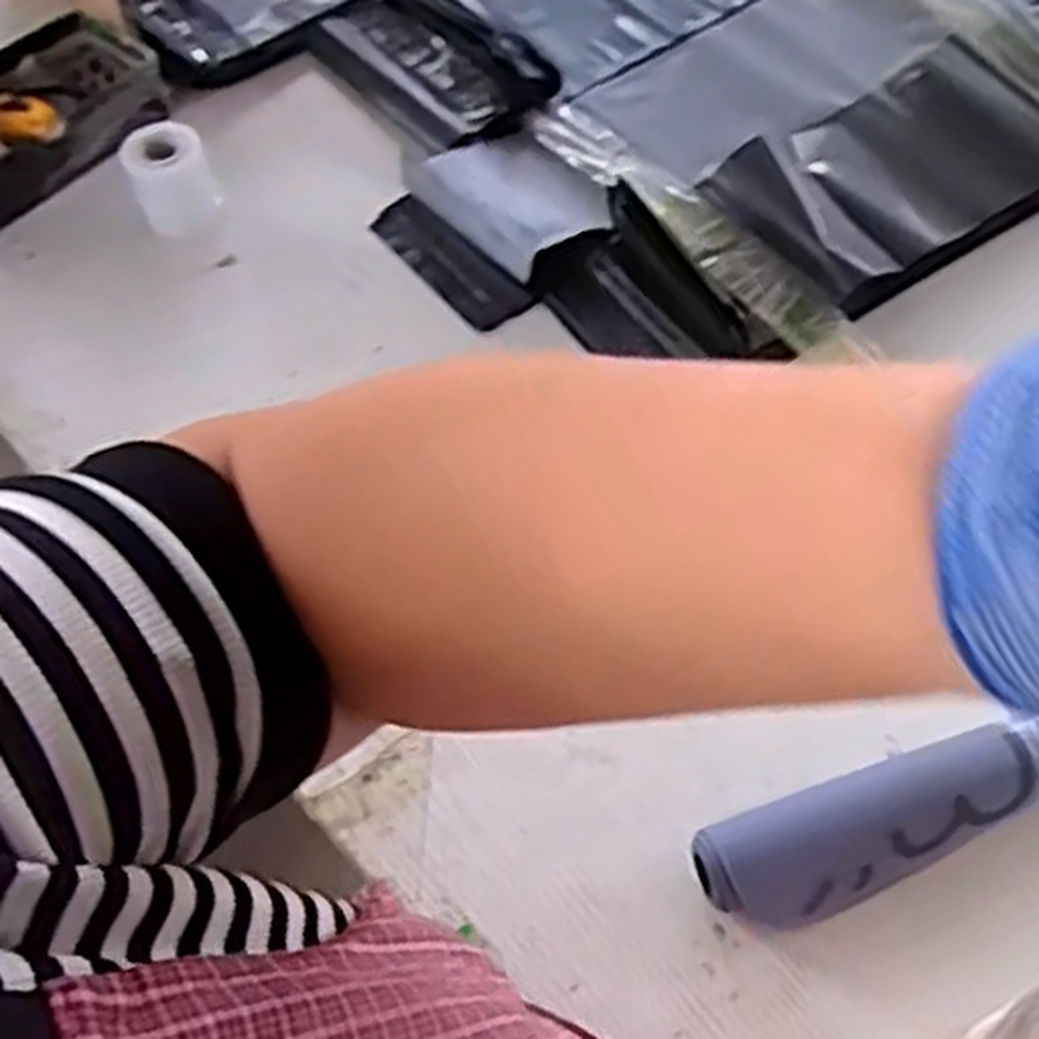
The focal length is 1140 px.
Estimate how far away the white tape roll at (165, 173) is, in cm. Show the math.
Endpoints: (150, 125), (194, 235)
True size ~ 9.1 cm
Size in the image = sqrt((194 - 150)**2 + (235 - 125)**2) = 118 px
Depth = focal length * true size / size in the image = 1140 * 9.1 / 118 = 87.9 cm
